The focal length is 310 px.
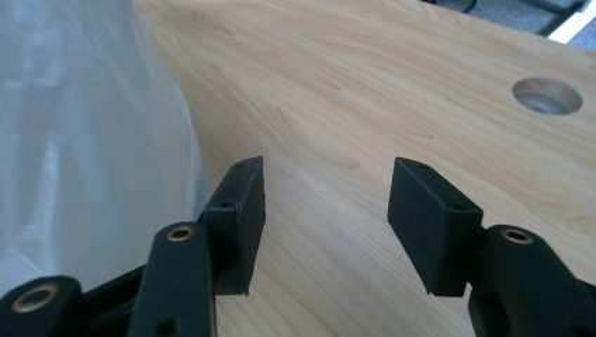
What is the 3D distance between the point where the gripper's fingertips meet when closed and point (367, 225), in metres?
0.105

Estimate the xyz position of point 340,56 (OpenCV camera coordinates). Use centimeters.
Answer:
(4.7, -12.0, 32.4)

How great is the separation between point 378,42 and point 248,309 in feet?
0.961

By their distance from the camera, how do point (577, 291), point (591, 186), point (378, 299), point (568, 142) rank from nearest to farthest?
1. point (577, 291)
2. point (378, 299)
3. point (591, 186)
4. point (568, 142)

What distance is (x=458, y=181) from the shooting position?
216 mm

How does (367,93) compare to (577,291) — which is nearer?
(577,291)

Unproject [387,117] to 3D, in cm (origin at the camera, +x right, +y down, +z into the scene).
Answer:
(7.8, -4.5, 26.2)

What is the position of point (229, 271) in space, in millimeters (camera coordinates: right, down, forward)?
(-17, 26, 77)

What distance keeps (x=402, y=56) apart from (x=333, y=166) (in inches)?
6.17

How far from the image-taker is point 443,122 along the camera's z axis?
0.823 ft

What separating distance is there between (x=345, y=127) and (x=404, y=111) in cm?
5.4

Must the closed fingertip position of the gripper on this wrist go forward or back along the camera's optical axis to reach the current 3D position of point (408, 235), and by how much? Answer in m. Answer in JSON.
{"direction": "back", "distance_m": 0.020}

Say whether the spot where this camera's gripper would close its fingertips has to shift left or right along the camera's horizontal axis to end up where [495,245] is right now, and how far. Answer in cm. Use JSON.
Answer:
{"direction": "right", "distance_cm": 3.4}

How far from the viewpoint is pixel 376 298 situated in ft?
0.581

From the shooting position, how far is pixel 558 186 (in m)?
0.205

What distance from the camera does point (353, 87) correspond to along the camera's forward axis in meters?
0.292

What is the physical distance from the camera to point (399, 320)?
0.169m

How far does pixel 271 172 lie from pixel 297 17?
0.803 feet

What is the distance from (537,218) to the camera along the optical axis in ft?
0.633

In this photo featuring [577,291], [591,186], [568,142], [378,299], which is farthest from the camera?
[568,142]

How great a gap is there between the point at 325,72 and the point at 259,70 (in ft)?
0.233

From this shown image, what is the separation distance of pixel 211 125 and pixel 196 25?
0.667ft

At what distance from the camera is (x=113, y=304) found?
2.52 inches

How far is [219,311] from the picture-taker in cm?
18.3

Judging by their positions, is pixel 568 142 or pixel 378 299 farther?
pixel 568 142

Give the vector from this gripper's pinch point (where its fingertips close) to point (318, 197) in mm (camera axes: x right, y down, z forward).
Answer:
(7, 12, 110)

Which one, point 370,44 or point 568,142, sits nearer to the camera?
point 568,142
